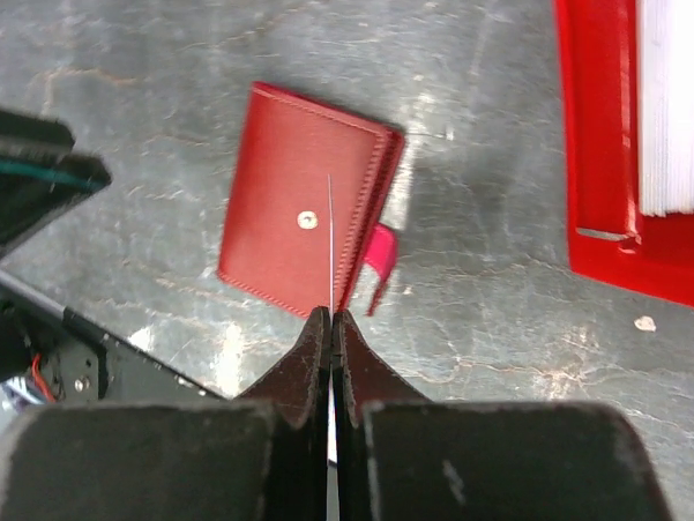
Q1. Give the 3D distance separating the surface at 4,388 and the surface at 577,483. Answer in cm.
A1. 52.9 cm

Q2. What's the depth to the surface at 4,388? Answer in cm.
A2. 41.9 cm

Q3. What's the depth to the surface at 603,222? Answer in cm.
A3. 14.2 cm

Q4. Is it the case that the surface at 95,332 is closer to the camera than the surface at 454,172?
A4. no

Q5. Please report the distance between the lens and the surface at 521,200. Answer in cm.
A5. 18.9 cm

